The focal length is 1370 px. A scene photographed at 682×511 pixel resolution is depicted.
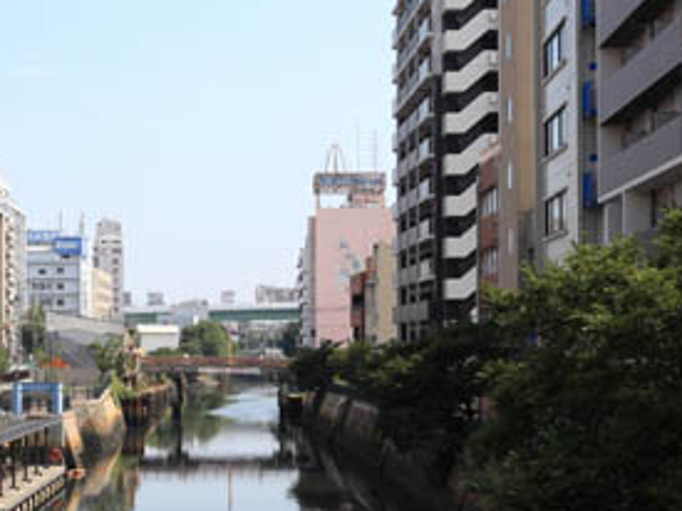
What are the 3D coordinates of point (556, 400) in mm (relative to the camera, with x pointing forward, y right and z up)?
(26402, 4064, -2756)

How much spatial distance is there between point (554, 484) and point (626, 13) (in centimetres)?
2751

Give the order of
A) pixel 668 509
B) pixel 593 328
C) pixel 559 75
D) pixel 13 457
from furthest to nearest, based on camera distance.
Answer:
pixel 13 457
pixel 559 75
pixel 593 328
pixel 668 509

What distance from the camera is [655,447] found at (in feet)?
73.9

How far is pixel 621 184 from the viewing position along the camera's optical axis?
4748cm

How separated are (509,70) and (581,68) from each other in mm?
16361

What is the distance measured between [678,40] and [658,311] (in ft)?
63.1

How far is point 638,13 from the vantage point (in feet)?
155

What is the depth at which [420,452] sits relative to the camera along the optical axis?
227 feet

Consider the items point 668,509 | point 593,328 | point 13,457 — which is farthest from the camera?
point 13,457

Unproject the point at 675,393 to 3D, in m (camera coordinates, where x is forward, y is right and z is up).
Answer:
(22.32, 5.29, -2.20)

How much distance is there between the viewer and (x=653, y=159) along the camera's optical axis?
43.9 metres

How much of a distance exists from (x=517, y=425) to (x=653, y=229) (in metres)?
18.9

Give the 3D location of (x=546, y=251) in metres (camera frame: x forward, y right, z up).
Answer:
(61.78, 9.03, 0.14)

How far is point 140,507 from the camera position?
7174 cm

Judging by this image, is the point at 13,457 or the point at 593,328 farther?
the point at 13,457

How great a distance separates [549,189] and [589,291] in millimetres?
31668

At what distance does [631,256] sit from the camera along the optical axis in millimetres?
31060

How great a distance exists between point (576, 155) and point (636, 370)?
31.7 m

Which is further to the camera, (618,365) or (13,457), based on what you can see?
(13,457)

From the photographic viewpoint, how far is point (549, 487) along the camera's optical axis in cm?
2292

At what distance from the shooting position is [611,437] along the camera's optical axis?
2319 cm
